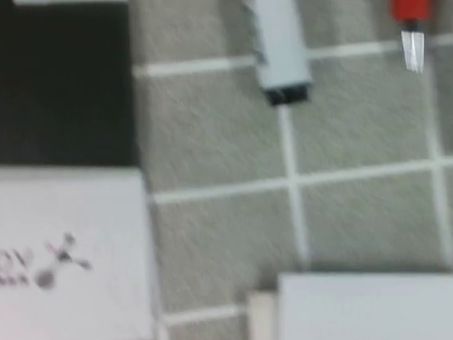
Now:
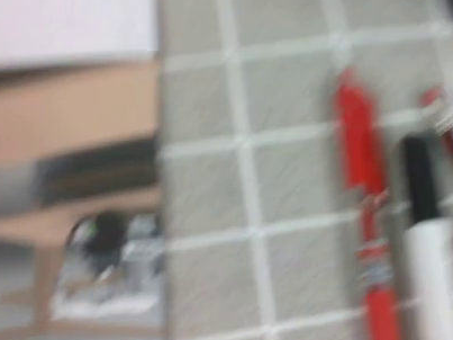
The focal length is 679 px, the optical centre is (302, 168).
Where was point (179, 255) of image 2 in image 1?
out of view
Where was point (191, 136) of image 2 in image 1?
out of view
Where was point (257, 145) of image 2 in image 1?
out of view
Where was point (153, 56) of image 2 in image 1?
out of view
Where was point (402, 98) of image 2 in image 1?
out of view
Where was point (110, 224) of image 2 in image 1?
out of view
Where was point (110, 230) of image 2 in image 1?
out of view
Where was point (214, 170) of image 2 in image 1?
out of view
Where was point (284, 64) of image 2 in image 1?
out of view
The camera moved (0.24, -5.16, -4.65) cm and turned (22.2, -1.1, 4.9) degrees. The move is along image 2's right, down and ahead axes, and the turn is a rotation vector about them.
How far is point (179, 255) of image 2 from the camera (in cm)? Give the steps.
Match in image 1: out of view, so can't triangulate
Estimated depth ≈ 27.4 cm
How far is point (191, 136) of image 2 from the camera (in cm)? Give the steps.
Match in image 1: out of view, so can't triangulate
Estimated depth ≈ 28.7 cm
